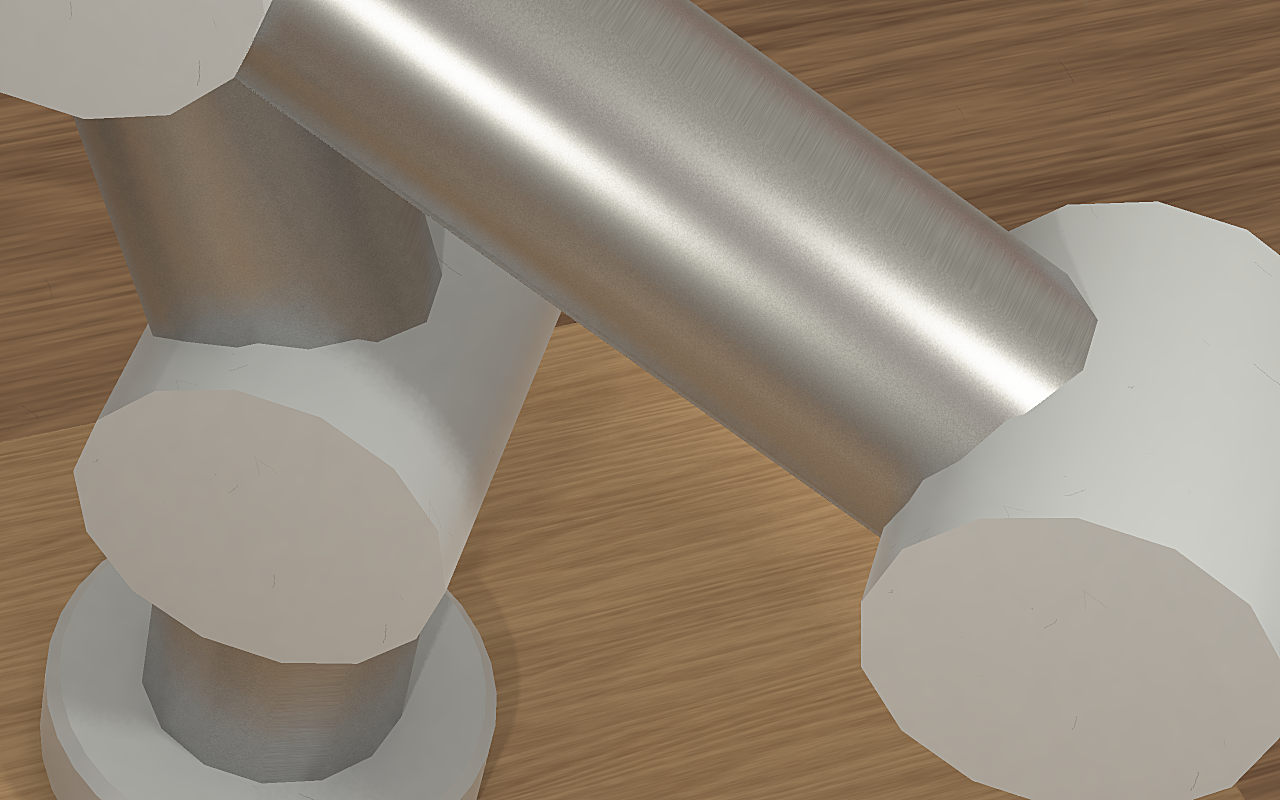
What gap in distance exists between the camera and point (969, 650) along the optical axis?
909 millimetres

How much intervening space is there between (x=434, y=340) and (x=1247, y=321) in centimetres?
22.3

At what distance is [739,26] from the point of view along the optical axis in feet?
8.533

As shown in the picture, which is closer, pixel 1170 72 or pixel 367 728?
pixel 367 728

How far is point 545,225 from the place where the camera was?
35.32 inches

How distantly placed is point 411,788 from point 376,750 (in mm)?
17

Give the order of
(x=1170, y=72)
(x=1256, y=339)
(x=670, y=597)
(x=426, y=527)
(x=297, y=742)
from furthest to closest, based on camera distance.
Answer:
(x=1170, y=72) > (x=670, y=597) > (x=297, y=742) > (x=426, y=527) > (x=1256, y=339)

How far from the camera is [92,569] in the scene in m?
1.202

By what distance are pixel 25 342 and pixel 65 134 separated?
18.8 cm

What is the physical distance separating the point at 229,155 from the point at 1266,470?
0.273 m

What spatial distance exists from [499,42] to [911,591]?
0.168 m

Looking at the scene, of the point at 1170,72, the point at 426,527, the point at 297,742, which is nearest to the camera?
the point at 426,527

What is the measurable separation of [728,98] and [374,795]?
31.2 cm

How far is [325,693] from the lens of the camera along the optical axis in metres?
1.086

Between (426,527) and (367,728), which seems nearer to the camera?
(426,527)

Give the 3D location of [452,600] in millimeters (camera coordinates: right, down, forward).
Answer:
(-60, 64, 1176)

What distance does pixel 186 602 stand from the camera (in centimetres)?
103.4

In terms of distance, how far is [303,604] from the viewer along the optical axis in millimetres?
1021

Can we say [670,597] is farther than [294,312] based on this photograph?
Yes

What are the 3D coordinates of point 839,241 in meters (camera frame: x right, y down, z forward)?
(0.049, -0.039, 0.895)

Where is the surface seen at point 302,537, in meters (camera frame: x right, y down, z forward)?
(-0.092, 0.038, 1.001)

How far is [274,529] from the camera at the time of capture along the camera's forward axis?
100.2 cm

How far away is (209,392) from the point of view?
3.182 feet
